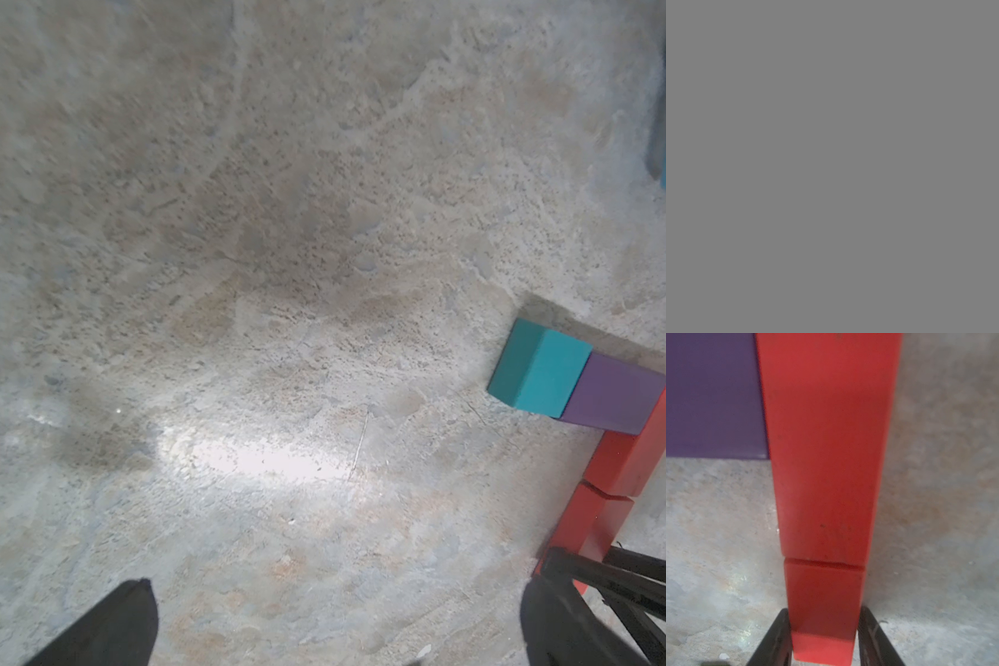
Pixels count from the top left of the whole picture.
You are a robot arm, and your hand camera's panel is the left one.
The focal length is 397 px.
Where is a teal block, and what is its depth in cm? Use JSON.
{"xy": [539, 366], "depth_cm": 14.5}
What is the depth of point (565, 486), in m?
0.20
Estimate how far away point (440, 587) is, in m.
0.19
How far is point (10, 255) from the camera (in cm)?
8.8
